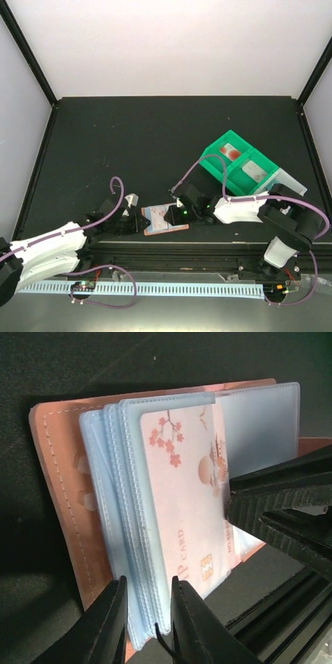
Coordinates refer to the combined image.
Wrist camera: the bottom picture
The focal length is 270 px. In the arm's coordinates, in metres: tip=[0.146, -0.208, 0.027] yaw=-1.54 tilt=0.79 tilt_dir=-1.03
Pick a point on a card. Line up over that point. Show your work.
Card: pixel (183, 512)
Where the gripper would land: (137, 587)
Error right in the image ≈ 0.024 m
Error up in the image ≈ 0.026 m
Image right, in the arm's axes = (cos(yaw), sin(yaw)) = (cos(-1.54), sin(-1.54)) = (0.031, -1.000)
Image up, in the arm's axes = (-sin(yaw), cos(yaw)) = (1.000, 0.031)
Move = error right × image right + error up × image up = 0.024 × (0.031, -1.000) + 0.026 × (1.000, 0.031) = (0.027, -0.023) m
Goal = tip + move = (0.146, -0.208) + (0.027, -0.023) = (0.173, -0.231) m
Distance to move = √(0.027² + (-0.023)²) = 0.035 m
Lined up to begin with (within 0.02 m)? 0.035 ≥ 0.02, so no
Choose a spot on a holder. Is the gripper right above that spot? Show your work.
Holder: pixel (58, 491)
Where the gripper would land: (137, 587)
Error right in the image ≈ -0.027 m
Error up in the image ≈ 0.037 m
Image right, in the arm's axes = (cos(yaw), sin(yaw)) = (cos(-1.54), sin(-1.54)) = (0.031, -1.000)
Image up, in the arm's axes = (-sin(yaw), cos(yaw)) = (1.000, 0.031)
Move = error right × image right + error up × image up = -0.027 × (0.031, -1.000) + 0.037 × (1.000, 0.031) = (0.036, 0.028) m
Goal = tip + move = (0.146, -0.208) + (0.036, 0.028) = (0.182, -0.180) m
Distance to move = √(0.036² + 0.028²) = 0.046 m
Lined up (within 0.02 m)? 0.046 ≥ 0.02, so no
